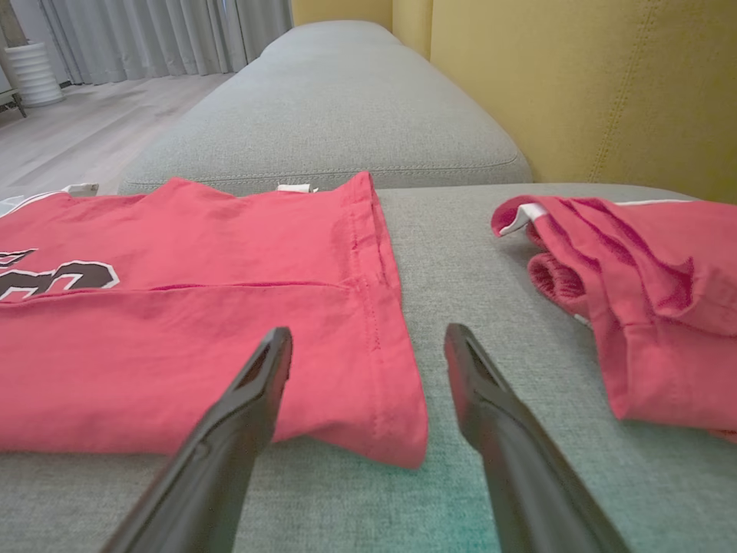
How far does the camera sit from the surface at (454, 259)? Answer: 21.5cm
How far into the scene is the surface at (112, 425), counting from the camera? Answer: 11.6cm
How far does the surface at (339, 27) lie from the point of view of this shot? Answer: 179.4cm
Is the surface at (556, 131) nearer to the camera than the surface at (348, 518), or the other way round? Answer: the surface at (348, 518)
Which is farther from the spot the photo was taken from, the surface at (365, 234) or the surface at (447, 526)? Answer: the surface at (365, 234)
